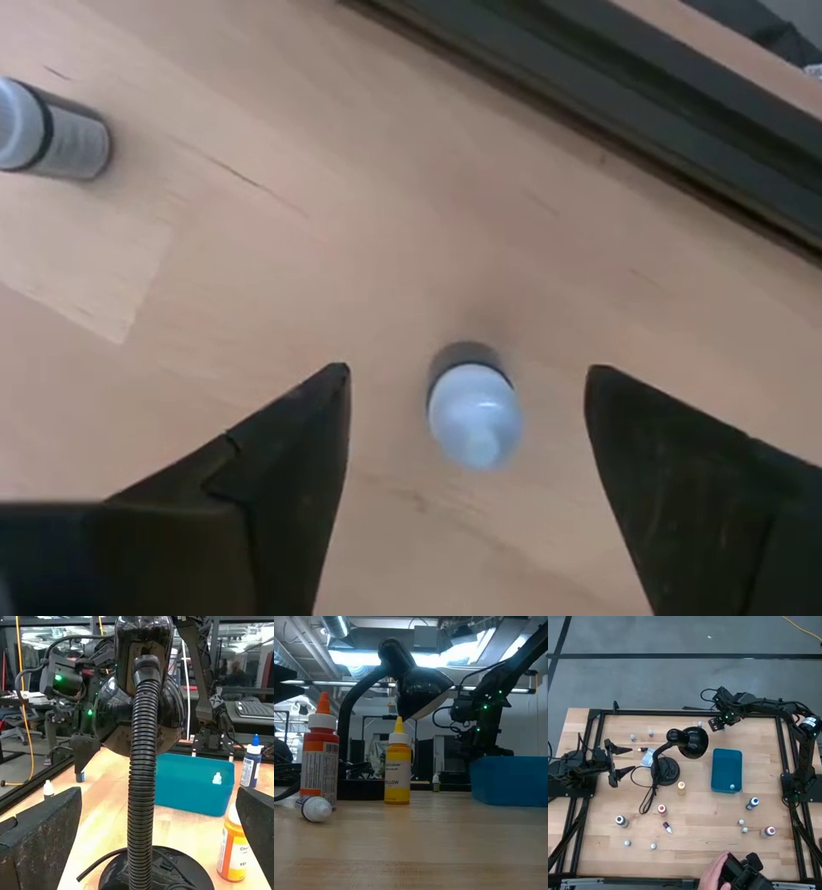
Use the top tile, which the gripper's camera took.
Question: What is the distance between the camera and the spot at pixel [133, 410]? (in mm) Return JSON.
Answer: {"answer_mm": 142}

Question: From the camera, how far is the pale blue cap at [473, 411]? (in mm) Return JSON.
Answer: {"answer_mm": 99}

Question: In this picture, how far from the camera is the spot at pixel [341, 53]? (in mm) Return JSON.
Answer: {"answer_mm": 130}

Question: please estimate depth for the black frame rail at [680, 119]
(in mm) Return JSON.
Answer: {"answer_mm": 116}

